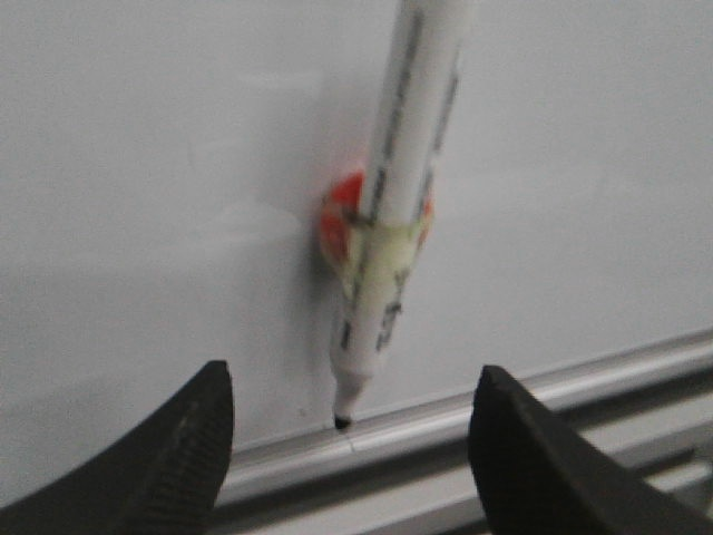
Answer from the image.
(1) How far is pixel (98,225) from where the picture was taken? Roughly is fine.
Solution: 122 millimetres or so.
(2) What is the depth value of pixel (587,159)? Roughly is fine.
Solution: 161 millimetres, roughly.
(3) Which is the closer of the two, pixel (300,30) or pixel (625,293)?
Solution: Pretty sure it's pixel (300,30).
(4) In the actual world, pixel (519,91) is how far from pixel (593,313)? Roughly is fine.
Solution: The distance is about 91 millimetres.
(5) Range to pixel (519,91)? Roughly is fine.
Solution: Depth: 144 millimetres.
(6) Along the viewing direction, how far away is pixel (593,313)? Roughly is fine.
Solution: It's 195 millimetres away.
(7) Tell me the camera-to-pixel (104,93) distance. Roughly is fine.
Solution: Pixel (104,93) sits about 111 millimetres away.
